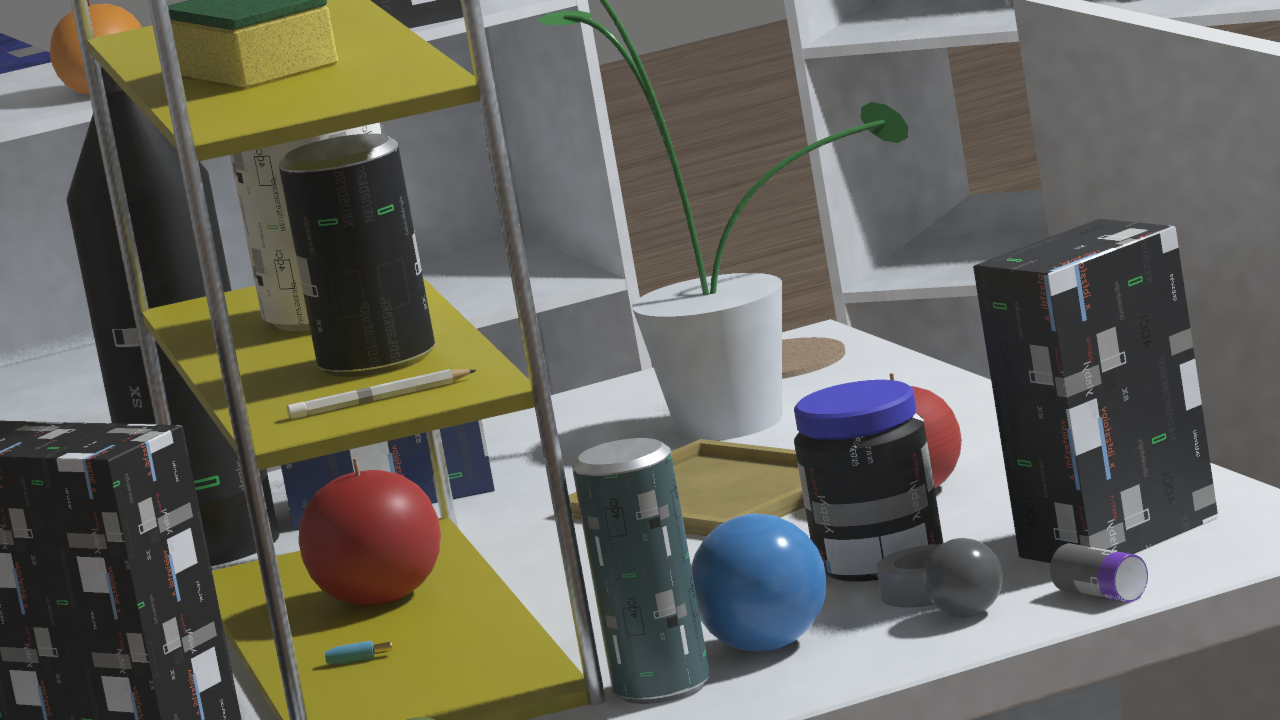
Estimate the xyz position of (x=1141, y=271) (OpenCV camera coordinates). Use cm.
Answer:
(27.6, -4.9, 274.7)

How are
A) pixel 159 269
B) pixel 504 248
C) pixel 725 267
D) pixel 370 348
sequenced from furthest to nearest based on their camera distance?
1. pixel 725 267
2. pixel 504 248
3. pixel 159 269
4. pixel 370 348

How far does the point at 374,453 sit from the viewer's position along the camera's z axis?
10.165 feet

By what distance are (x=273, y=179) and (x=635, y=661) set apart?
0.377m

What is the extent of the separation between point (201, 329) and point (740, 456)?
371mm

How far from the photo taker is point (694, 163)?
693.2 cm

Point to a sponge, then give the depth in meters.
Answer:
(251, 40), 2.686 meters

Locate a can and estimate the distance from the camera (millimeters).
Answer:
[641, 570], 2630 millimeters

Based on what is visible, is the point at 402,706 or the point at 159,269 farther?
the point at 159,269

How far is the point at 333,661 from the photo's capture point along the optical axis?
2785mm

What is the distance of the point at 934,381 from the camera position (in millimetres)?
3188

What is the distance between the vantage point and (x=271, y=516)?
3085mm

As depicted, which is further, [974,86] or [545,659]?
[974,86]

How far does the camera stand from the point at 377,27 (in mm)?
2806

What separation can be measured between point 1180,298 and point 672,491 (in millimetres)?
328

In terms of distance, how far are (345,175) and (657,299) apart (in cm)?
49.9

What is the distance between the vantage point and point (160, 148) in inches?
118.71

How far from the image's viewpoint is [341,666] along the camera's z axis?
109.65 inches

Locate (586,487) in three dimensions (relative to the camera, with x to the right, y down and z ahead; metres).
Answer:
(-0.028, 0.067, 2.628)
